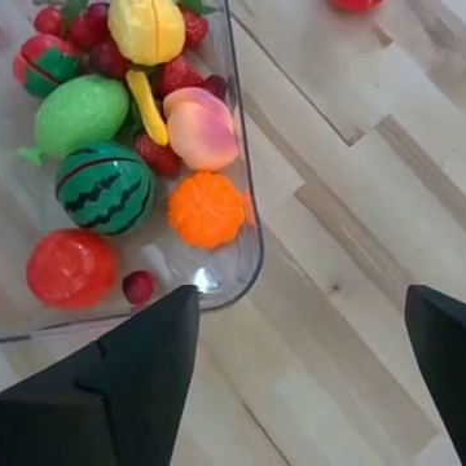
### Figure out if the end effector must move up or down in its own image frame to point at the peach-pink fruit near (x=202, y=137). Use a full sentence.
Per the wrist feed, pointing the jaws at the peach-pink fruit near (x=202, y=137) needs a move up.

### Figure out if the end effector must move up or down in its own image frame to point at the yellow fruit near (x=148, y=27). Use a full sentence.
Per the wrist feed, pointing the jaws at the yellow fruit near (x=148, y=27) needs a move up.

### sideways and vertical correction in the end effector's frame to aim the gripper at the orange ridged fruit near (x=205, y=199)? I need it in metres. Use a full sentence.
In the gripper frame, pointing the fingers straight at the orange ridged fruit near (x=205, y=199) calls for a shift of 0.056 m left and 0.023 m down.

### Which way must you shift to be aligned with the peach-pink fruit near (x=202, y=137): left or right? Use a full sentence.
Relative to my fingers, the peach-pink fruit near (x=202, y=137) is on my left.

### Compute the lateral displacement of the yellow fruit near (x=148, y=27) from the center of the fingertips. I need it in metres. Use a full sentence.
Seen from the wrist camera, the yellow fruit near (x=148, y=27) is offset from the fingertips by 0.091 m left.

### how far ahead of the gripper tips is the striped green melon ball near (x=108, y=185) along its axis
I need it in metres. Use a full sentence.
The gripper's remaining advance to be level with the striped green melon ball near (x=108, y=185) is 0.150 m.

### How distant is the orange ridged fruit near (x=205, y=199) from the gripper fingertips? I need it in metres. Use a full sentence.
The orange ridged fruit near (x=205, y=199) is located 0.182 m from the end effector's fingertips.

